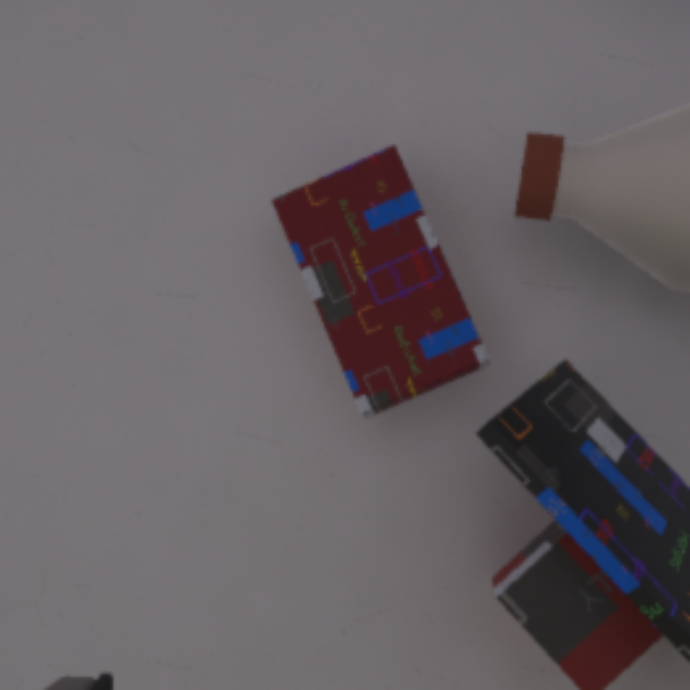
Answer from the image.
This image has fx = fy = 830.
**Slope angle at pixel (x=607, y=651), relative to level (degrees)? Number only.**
0

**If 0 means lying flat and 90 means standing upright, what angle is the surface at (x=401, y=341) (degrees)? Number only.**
0

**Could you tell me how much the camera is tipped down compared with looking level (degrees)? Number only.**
78

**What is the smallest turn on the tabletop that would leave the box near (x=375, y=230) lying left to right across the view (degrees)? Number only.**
67

